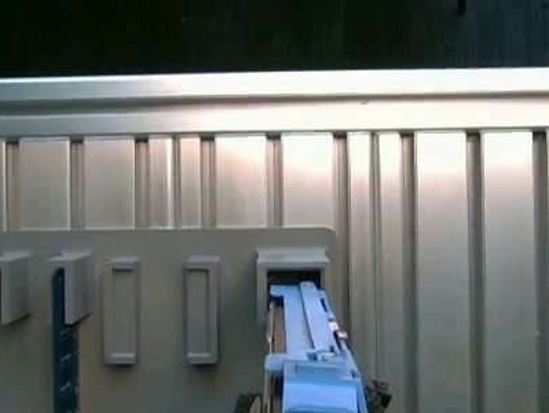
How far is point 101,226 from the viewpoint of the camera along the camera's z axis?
324mm

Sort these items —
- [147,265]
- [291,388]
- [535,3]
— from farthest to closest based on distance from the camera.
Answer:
[535,3]
[147,265]
[291,388]

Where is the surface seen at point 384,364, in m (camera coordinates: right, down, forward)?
(0.065, 0.093, 0.327)

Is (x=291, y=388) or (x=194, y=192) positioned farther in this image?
(x=194, y=192)

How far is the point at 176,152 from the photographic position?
0.323 m

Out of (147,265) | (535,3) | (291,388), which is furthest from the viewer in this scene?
(535,3)

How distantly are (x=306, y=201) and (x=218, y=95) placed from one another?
8.2 centimetres

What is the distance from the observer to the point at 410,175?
0.324 metres

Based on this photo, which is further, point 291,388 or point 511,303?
point 511,303

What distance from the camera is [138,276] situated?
0.313 m

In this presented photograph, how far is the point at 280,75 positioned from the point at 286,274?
11.7cm

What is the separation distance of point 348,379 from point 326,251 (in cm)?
18.4

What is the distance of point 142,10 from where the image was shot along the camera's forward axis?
1.115 metres

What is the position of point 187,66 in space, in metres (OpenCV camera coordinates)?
(-0.180, -0.290, 1.117)

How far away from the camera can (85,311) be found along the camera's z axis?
310 mm

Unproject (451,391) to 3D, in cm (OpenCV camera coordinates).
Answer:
(10.6, 11.0, 32.9)

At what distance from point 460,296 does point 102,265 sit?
21.1cm

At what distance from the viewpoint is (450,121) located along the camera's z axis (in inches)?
12.67

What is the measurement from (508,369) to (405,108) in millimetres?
168

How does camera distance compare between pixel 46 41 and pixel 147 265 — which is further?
pixel 46 41

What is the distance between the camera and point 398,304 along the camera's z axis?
326mm

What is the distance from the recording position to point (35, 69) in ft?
3.693

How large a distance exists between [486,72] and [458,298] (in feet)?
0.442
